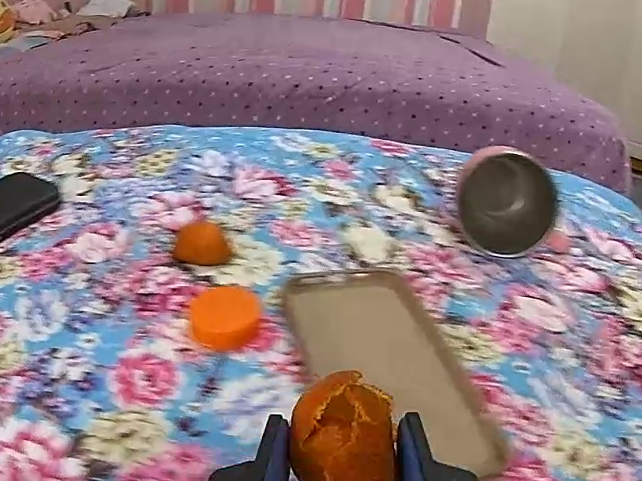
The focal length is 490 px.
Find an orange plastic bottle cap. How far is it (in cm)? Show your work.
Position in the image: (225, 315)
Edges: (189, 319), (260, 319)
Size in the image = 260 - 189 = 71 px
Actual size: about 3.7 cm
Distance from the camera = focal length * actual size / size in the image = 490 * 3.7 / 71 = 25.5 cm
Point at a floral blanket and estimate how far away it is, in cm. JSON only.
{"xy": [28, 400], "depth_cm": 19.5}
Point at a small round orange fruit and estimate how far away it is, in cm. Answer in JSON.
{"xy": [343, 426], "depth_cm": 10.7}
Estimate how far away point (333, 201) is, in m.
0.365
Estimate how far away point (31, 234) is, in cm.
30.2
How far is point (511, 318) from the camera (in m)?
0.280
